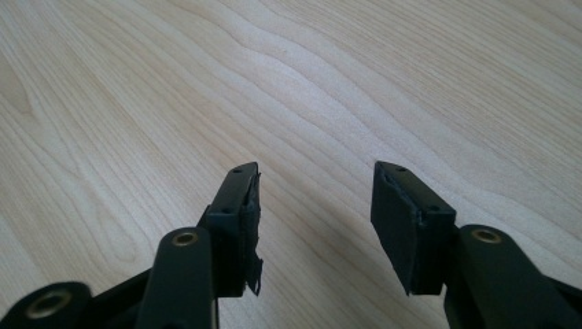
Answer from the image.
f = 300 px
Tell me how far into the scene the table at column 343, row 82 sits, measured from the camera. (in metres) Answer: ~0.150 m
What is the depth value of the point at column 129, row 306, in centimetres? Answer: ~6.1 cm
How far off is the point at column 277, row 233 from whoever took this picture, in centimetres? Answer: ~13.0 cm
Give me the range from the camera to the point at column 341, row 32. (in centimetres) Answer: ~16.0 cm
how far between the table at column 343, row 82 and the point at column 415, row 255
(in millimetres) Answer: ~101 mm
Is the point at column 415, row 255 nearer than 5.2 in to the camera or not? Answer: yep
